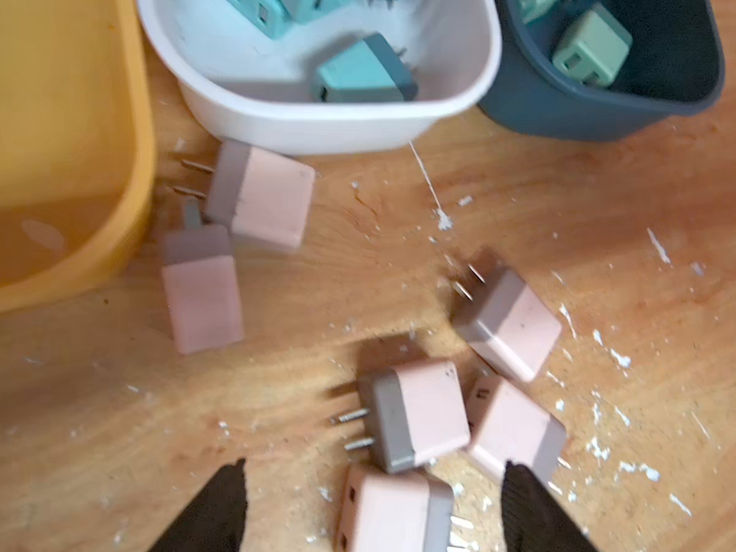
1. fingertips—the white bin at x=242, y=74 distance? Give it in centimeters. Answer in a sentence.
Right now, the white bin at x=242, y=74 is 20.2 centimeters from the gripper tips.
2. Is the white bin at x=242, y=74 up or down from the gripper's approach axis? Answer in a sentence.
To aim directly at the white bin at x=242, y=74, the end effector must shift, in its own frame, up.
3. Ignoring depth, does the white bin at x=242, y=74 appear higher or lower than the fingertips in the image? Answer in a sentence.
In the image, the white bin at x=242, y=74 appears higher than the fingertips.
